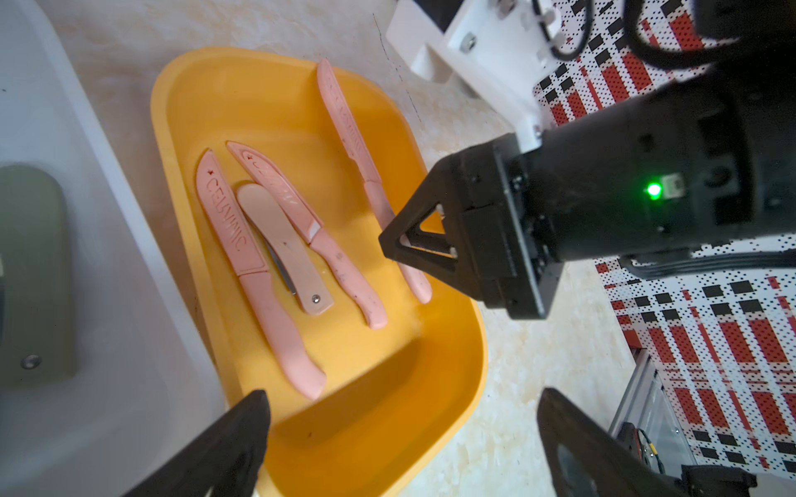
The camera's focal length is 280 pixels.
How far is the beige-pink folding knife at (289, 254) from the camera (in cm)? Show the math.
Physical span: about 10.2 cm
Edges: (248, 184), (323, 312)
Span in pixels = sqrt((323 - 248)^2 + (312 - 184)^2) = 148 px
Depth = focal length * physical span / span in pixels = 280 * 10.2 / 148 = 19.3 cm
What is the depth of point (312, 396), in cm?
18.5
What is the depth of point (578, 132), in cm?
10.6
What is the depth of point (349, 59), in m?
0.30
